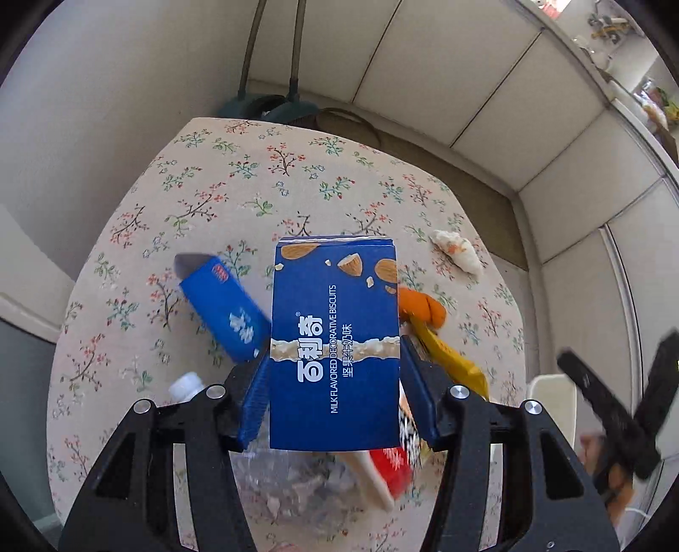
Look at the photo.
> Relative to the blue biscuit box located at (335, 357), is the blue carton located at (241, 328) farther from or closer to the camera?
farther
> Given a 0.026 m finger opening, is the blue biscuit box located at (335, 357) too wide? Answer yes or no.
Yes.
